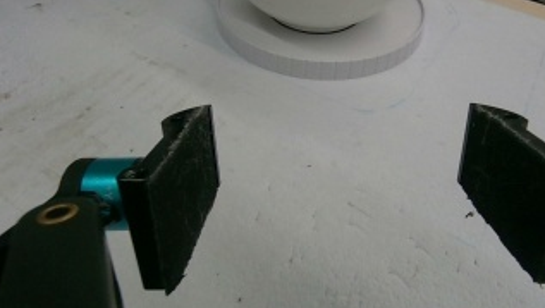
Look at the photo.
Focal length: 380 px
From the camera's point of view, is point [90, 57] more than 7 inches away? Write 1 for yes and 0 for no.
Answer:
1
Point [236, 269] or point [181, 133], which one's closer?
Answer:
point [181, 133]
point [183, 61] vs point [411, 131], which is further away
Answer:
point [183, 61]
